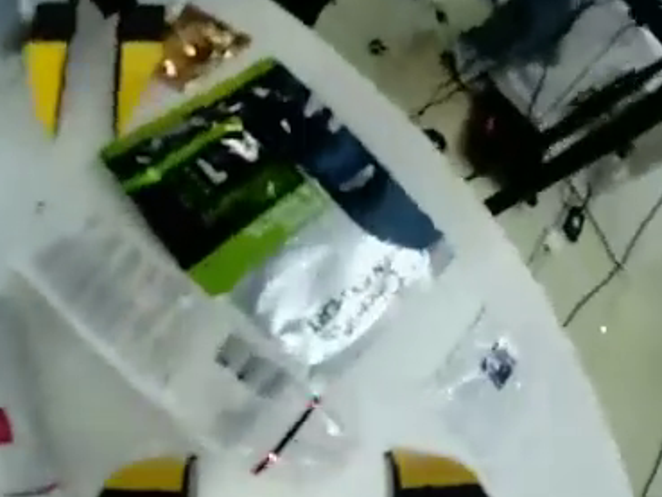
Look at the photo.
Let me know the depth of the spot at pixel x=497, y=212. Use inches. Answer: 22.7 in.
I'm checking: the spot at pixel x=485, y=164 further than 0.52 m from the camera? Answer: Yes.
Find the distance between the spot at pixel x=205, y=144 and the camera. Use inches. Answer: 7.0 in.
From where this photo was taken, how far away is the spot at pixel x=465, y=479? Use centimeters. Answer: 7.7 cm.
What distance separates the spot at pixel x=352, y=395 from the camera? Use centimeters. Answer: 16.7 cm.
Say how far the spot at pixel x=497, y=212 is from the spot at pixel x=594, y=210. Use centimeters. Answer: 128.9 cm.
